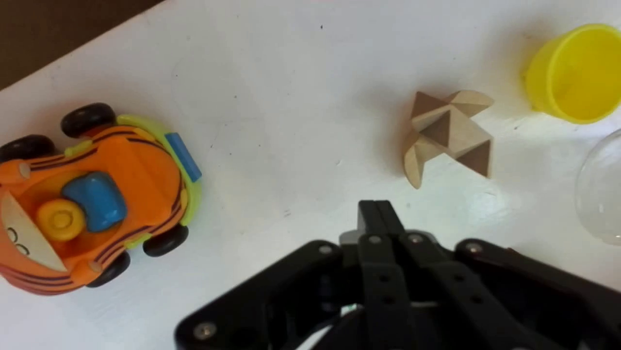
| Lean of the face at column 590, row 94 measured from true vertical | 37 deg |
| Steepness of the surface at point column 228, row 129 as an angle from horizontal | 0 deg |
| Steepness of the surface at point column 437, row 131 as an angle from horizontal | 58 deg |
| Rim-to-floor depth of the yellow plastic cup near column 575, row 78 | 2.8 centimetres |
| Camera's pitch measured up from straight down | 12 deg |
